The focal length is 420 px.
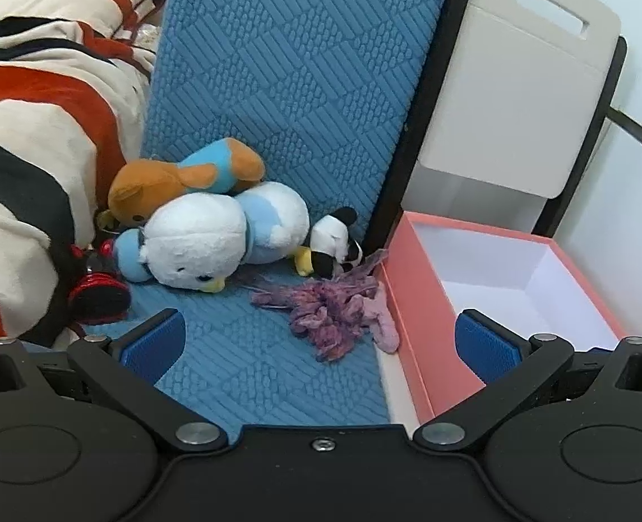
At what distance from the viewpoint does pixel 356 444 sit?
0.062 meters

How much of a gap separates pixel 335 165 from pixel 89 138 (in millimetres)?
339

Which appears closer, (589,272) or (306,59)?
(306,59)

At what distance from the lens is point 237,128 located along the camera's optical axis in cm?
54.1

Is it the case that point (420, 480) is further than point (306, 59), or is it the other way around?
point (306, 59)

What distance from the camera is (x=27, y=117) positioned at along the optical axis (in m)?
0.361

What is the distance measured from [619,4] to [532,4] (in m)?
0.282

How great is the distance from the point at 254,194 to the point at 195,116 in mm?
140

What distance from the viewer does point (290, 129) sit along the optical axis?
55.2 centimetres

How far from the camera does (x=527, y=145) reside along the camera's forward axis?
0.598m

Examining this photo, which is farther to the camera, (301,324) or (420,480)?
(301,324)

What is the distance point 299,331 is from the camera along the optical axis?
1.641 ft

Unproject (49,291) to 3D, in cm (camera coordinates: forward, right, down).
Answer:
(32.8, -24.9, 3.4)

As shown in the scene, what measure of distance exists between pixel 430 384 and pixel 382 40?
1.431 ft

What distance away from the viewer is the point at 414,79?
0.523m

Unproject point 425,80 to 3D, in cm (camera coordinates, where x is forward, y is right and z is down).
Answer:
(50.8, 13.9, -23.7)

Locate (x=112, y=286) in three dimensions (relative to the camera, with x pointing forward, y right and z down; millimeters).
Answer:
(398, -216, 30)

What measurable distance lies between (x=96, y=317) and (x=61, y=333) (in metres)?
0.050

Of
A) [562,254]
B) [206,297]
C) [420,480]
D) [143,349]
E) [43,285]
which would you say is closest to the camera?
[420,480]

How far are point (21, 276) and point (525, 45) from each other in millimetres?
669

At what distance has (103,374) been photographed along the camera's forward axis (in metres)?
0.077

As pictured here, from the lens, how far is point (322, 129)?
55.7 centimetres

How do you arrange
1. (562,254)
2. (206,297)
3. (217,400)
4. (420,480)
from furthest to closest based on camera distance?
(562,254) → (206,297) → (217,400) → (420,480)
